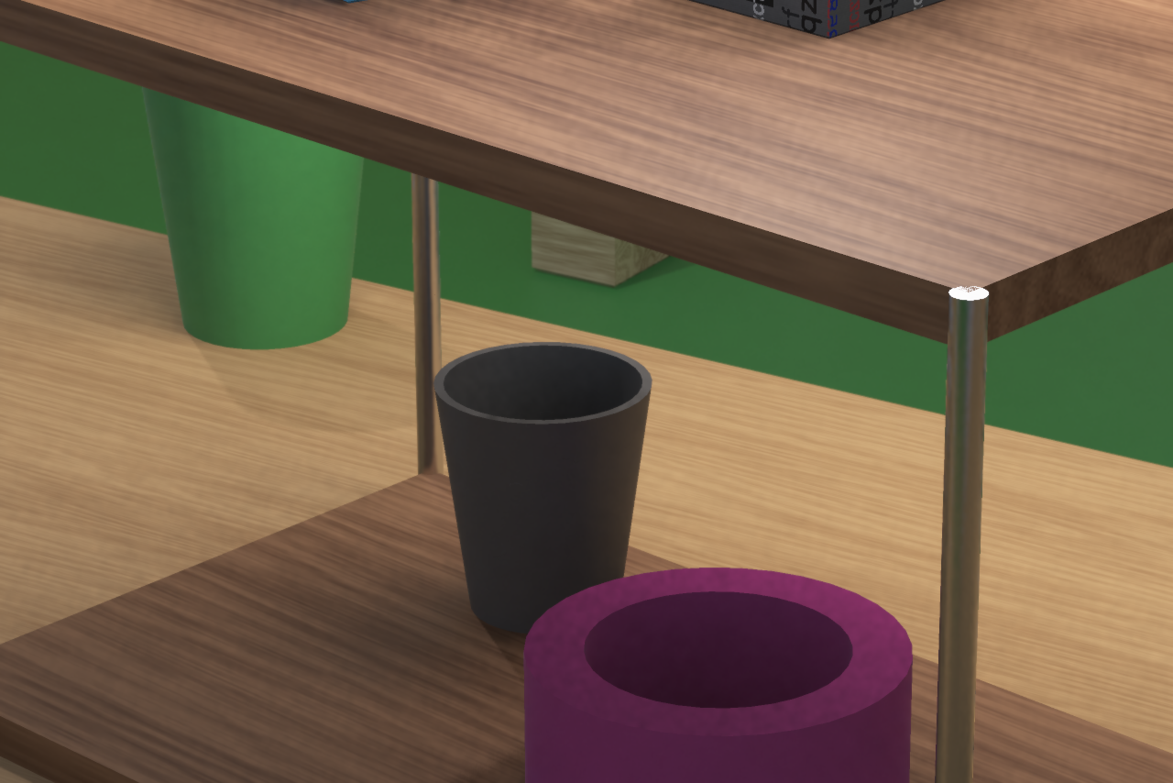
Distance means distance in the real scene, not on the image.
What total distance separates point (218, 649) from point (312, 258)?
0.290 meters

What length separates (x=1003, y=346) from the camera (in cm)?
338.4

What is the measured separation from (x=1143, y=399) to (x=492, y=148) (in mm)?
2279

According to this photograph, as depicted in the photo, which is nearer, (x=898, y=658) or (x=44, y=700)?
(x=898, y=658)

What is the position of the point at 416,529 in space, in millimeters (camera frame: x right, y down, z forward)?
(-56, 45, 1392)

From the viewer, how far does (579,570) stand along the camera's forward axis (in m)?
1.309

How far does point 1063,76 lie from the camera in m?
1.095

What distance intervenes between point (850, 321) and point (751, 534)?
2.023 metres

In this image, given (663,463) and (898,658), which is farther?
(663,463)

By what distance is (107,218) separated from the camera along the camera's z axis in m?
3.672

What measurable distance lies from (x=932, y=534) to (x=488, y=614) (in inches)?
6.97

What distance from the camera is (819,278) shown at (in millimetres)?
981

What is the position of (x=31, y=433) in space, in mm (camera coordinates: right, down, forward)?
(-197, 15, 1506)

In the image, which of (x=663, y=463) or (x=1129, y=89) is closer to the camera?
(x=1129, y=89)

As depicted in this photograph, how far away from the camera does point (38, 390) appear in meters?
1.544

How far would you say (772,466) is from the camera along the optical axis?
4.839 ft

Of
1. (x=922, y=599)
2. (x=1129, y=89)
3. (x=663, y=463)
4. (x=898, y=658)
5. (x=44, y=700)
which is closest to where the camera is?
(x=1129, y=89)

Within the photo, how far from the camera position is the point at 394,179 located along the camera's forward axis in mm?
3764

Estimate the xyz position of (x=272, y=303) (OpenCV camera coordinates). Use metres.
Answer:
(-0.116, -0.033, 1.570)

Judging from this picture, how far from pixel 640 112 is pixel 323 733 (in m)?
0.269

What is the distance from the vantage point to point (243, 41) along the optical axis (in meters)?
1.126

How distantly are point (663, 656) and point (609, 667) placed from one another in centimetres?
2.0

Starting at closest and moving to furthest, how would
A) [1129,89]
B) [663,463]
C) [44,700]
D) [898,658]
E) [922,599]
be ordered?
[1129,89] < [898,658] < [44,700] < [922,599] < [663,463]
